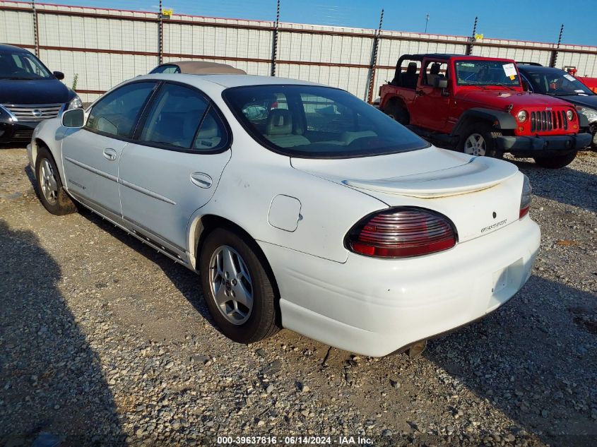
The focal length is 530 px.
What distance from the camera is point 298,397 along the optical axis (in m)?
2.67

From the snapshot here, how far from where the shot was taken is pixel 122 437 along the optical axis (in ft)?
7.69

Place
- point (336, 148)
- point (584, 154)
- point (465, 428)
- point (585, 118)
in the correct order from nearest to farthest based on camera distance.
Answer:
point (465, 428), point (336, 148), point (585, 118), point (584, 154)

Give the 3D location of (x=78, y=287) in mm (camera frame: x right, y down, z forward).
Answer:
(-1565, 458, 3742)

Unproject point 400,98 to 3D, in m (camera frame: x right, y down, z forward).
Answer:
(2.02, -2.49, 10.45)

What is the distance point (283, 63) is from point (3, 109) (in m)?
10.6

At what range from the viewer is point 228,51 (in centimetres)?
1670

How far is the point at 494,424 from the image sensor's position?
252 cm

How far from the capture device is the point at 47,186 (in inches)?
205

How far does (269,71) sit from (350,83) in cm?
287

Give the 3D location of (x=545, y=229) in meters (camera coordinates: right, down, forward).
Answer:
(2.62, 0.06, 5.58)

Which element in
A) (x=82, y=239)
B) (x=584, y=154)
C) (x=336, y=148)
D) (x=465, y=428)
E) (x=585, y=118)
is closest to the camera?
(x=465, y=428)

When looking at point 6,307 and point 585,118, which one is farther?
point 585,118

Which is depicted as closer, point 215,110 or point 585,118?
point 215,110

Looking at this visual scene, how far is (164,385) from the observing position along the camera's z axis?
2.71m

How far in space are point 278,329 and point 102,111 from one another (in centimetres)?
257

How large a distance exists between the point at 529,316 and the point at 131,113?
3.20 metres

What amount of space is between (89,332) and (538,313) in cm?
295

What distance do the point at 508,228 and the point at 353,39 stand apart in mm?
16005

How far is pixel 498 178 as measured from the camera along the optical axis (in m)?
2.83

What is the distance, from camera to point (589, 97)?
1019 cm

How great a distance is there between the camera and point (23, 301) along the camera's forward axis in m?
3.47
